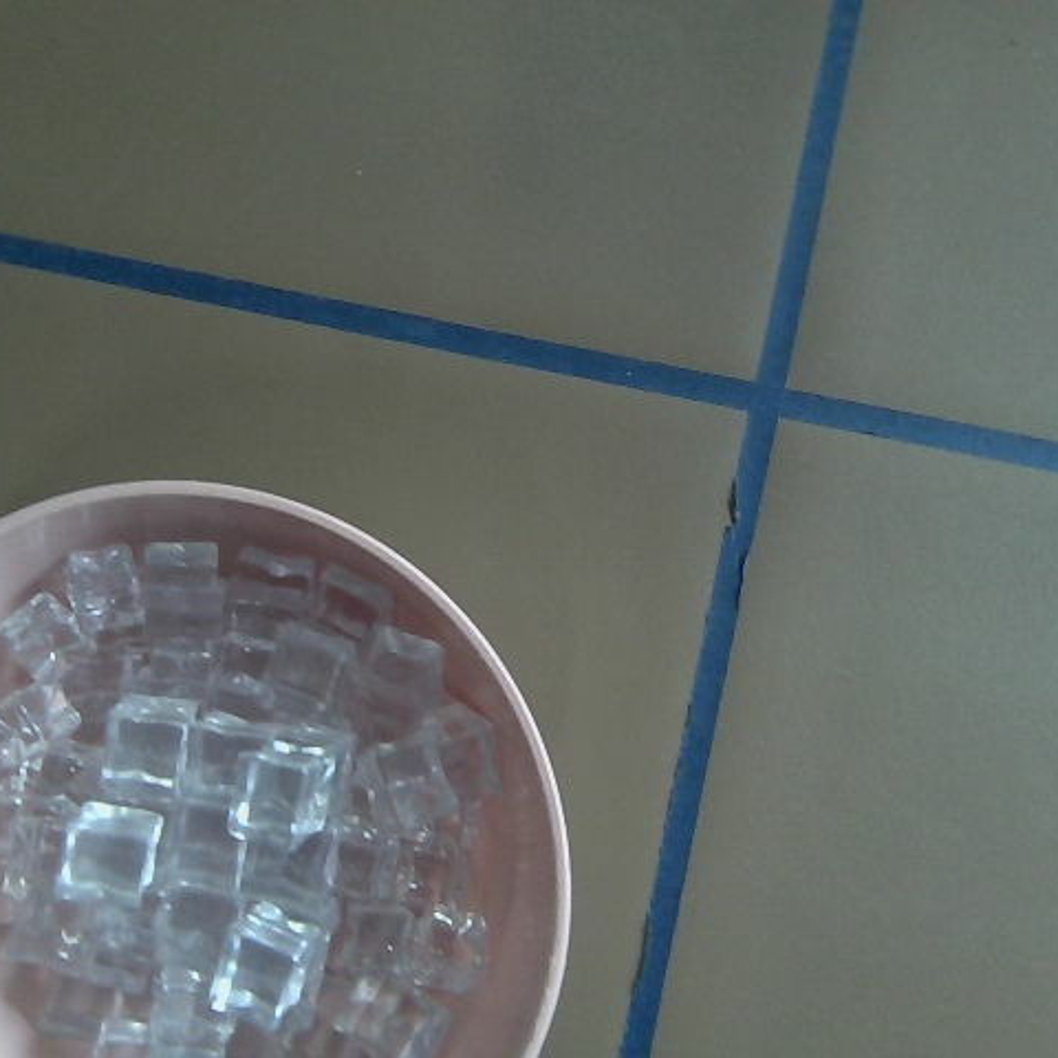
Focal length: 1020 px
[request] In normalised coordinates running from -1 at the right edge to +1 at the left edge, is the ice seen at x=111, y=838's horizontal coordinate negative or positive?
[reply] positive
[request] Is the strip of image to the left of the ice wider than the strip to its right?
[reply] no
